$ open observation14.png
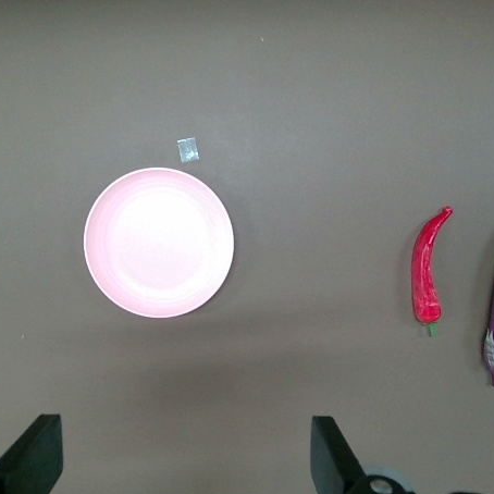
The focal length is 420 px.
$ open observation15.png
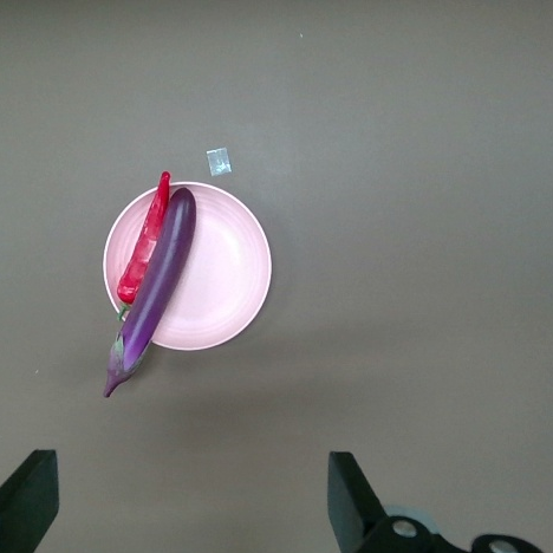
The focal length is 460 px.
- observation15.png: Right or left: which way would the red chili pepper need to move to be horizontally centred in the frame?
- Right.
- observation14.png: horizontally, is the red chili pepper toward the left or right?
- Right.
